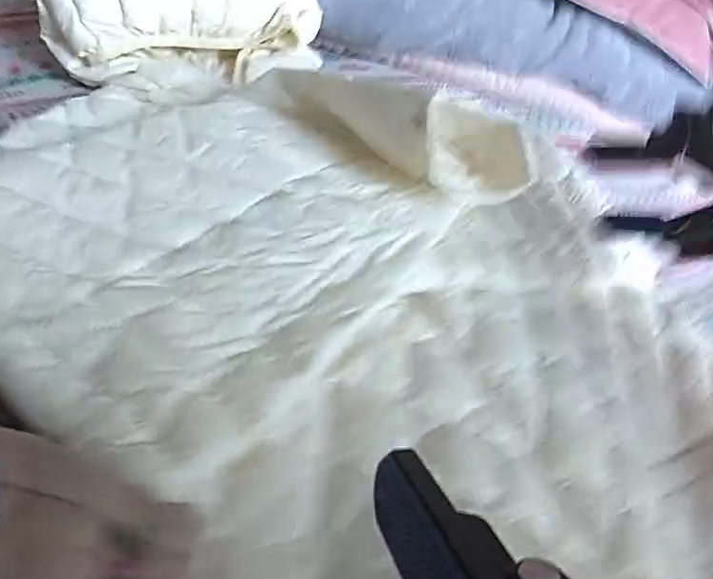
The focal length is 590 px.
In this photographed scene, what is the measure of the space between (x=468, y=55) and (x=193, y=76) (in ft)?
1.007

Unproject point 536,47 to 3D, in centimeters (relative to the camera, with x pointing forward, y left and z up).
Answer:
(58.1, -21.1, 25.7)

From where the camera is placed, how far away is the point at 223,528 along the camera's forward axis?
209mm

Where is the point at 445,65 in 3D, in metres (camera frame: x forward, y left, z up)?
(0.575, -0.104, 0.229)

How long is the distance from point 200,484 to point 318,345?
0.310 ft

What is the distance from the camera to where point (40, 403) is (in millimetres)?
204

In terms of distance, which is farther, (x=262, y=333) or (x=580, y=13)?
(x=580, y=13)

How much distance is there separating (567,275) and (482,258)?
76 mm

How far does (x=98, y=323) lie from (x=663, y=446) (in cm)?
33.8

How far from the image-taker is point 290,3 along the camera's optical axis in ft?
1.475

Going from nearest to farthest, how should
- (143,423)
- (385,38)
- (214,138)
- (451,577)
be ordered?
(451,577), (143,423), (214,138), (385,38)

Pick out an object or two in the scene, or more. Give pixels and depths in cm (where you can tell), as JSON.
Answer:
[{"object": "chest", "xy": [454, 127]}, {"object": "cream quilted hooded coat", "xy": [254, 298], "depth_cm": 29.0}]

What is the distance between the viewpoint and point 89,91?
388 millimetres

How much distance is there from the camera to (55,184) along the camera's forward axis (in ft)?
0.888

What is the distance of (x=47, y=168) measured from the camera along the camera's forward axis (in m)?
0.274

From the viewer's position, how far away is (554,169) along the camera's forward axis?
50.6 cm

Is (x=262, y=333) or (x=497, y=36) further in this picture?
(x=497, y=36)

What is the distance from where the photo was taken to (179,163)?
1.104 feet
